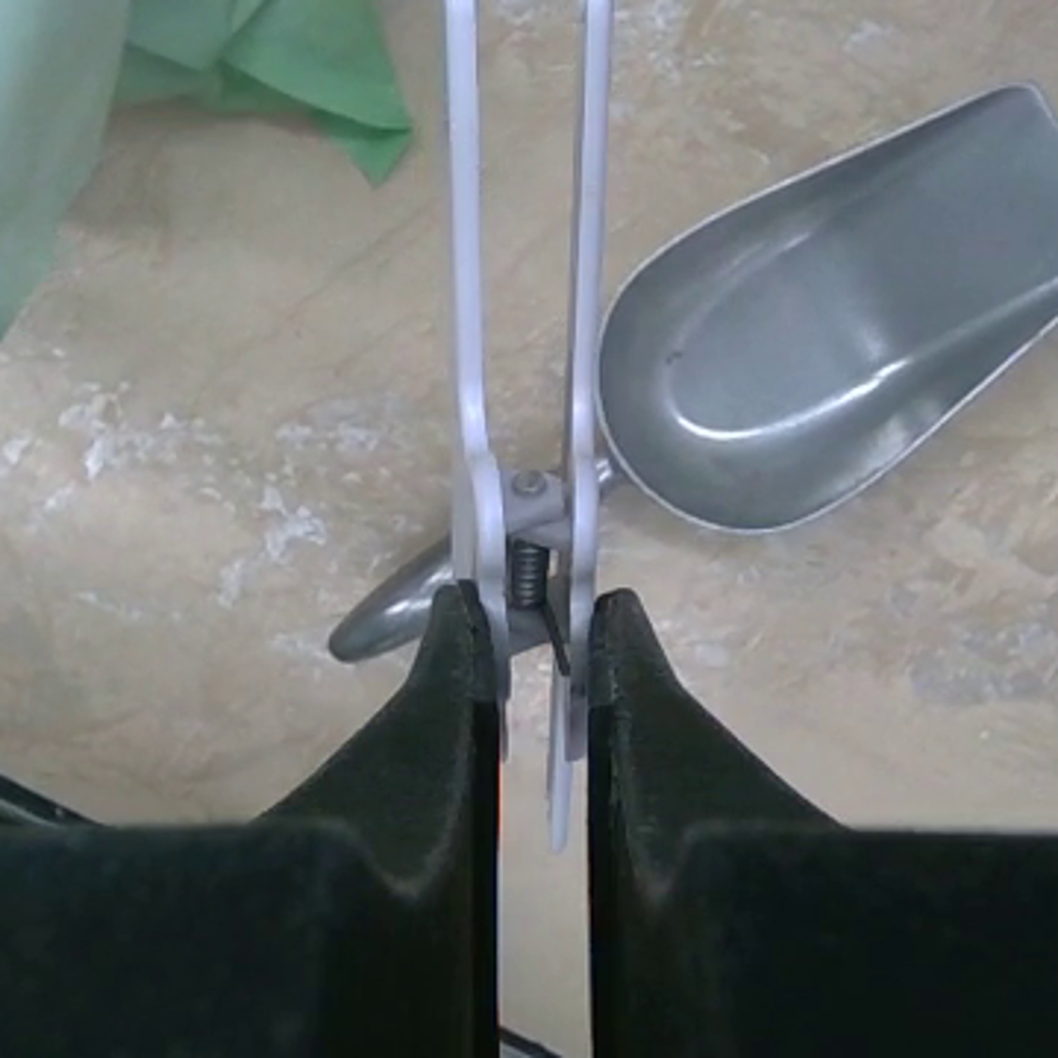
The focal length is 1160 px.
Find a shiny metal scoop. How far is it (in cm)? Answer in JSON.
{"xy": [789, 345], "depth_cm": 33.0}
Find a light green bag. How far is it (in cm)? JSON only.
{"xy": [254, 13], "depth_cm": 29.0}
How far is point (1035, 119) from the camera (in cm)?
28.6
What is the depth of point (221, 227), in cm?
33.7
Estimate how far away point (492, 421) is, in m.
0.342
